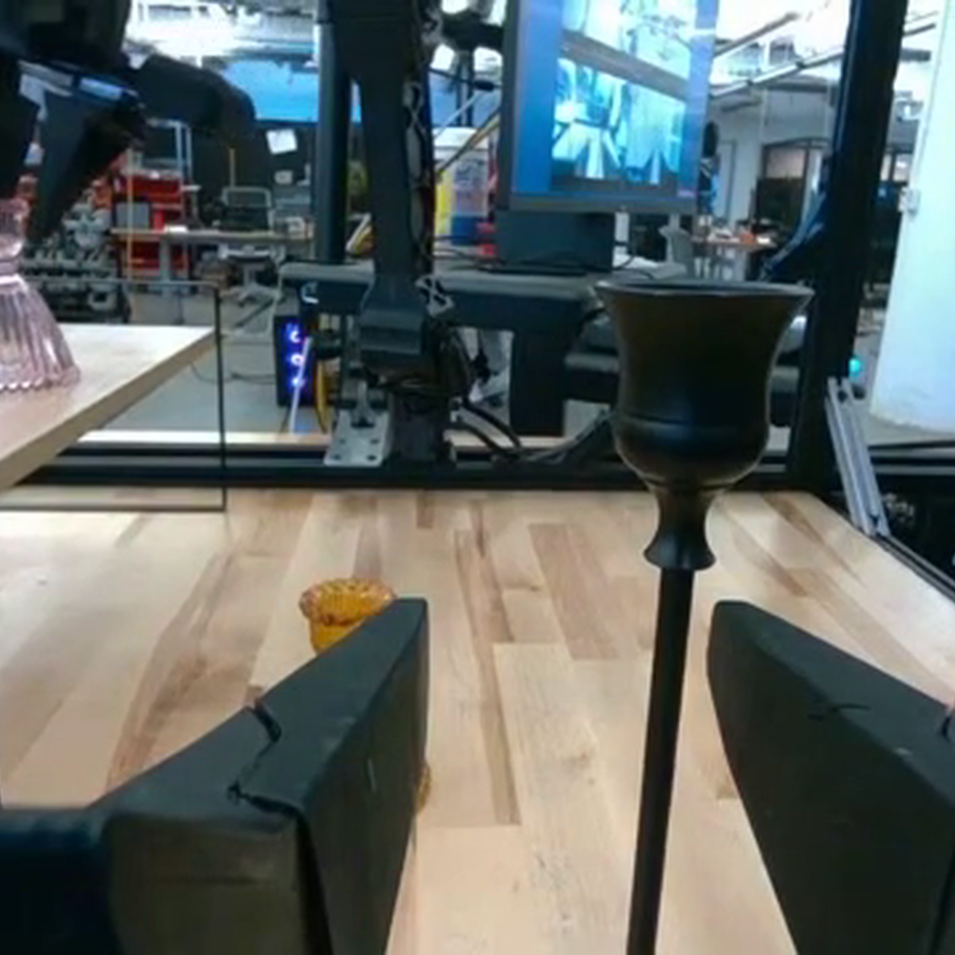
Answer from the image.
Compared with the fingertips, the black stemmed holder at (699, 399) sits off to the side by 2.1 centimeters to the right.
Measured along the approach axis, the fingertips are short of the black stemmed holder at (699, 399) by 3.2 centimeters.
In the wrist camera image, the vertical offset of the black stemmed holder at (699, 399) from the gripper's pointing line is 2.3 centimeters up.
